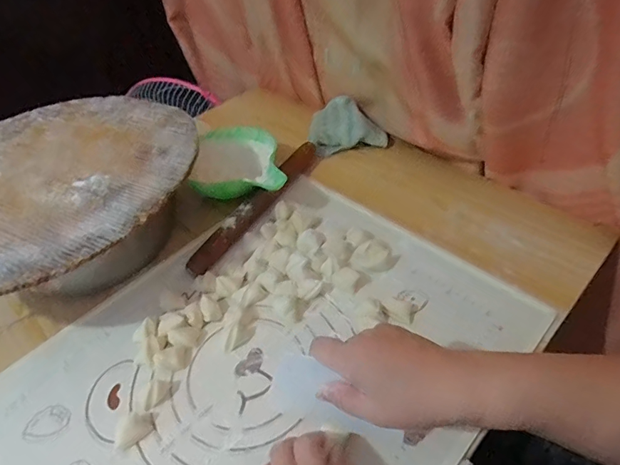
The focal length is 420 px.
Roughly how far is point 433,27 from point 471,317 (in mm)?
339

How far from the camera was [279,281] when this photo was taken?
1.649 feet

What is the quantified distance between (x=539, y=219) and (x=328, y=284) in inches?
11.70

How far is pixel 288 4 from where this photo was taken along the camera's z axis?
67.7 cm

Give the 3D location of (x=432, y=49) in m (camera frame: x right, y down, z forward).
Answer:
(0.152, -0.228, 0.528)

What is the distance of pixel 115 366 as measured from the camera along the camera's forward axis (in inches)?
17.84

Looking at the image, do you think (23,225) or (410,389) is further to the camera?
(23,225)

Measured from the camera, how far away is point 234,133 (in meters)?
0.681

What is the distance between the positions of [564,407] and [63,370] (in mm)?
472

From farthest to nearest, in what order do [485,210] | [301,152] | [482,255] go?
[301,152]
[485,210]
[482,255]

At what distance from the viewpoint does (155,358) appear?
17.12 inches

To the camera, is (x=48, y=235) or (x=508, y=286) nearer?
(x=48, y=235)

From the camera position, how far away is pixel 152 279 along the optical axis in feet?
1.735

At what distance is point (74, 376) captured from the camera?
1.481ft

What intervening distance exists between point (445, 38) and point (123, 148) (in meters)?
0.409

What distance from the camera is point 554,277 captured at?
0.482m

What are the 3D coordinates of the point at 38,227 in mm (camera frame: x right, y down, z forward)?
(-276, -5, 430)

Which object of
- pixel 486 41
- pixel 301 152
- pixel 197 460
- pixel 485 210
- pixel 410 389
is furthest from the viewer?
pixel 301 152

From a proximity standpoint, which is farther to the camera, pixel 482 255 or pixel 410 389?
pixel 482 255

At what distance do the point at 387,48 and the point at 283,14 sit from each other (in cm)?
21.4

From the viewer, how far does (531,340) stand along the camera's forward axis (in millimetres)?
425

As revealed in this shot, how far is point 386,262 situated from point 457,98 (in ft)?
0.735

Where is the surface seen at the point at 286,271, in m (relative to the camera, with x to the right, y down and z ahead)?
(-0.028, 0.047, 0.515)
